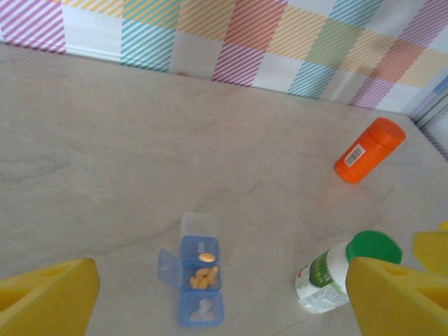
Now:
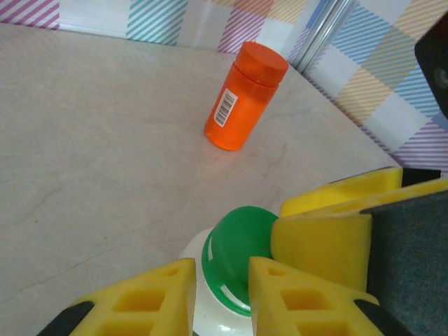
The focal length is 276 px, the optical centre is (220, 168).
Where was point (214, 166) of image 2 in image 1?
[339, 190]
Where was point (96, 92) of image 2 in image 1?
[272, 130]
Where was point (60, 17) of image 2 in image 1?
[254, 80]
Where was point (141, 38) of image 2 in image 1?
[296, 93]
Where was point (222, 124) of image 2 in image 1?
[350, 165]
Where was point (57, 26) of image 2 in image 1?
[250, 84]
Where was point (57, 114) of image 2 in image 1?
[255, 142]
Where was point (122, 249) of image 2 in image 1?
[288, 221]
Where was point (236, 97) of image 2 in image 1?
[364, 150]
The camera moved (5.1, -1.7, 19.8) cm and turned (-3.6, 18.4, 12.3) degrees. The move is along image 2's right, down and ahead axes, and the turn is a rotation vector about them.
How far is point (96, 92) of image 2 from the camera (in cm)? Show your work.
In image 1: (272, 130)
Lens distortion: small
Without the rotation = (272, 130) rotated by (3.6, -18.4, -12.3) degrees = (172, 112)
Disparity in x = 172 - 96 = 76 px
Pixels from centre = 172 - 220 = -48 px
Depth = (focal length * move right - pixels from centre * move ahead) / disparity = (276 * 5.1 - (-48) * 19.8) / 76 = (1407.6 - (-950.4)) / 76 = 2358 / 76 = 31.0 cm
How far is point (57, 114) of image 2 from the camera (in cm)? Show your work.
In image 1: (255, 142)
Lens distortion: small
Without the rotation = (255, 142) rotated by (3.6, -18.4, -12.3) degrees = (158, 127)
Disparity in x = 158 - 57 = 101 px
Pixels from centre = 158 - 220 = -62 px
Depth = (focal length * move right - pixels from centre * move ahead) / disparity = (276 * 5.1 - (-62) * 19.8) / 101 = (1407.6 - (-1227.6)) / 101 = 2635.2 / 101 = 26.1 cm
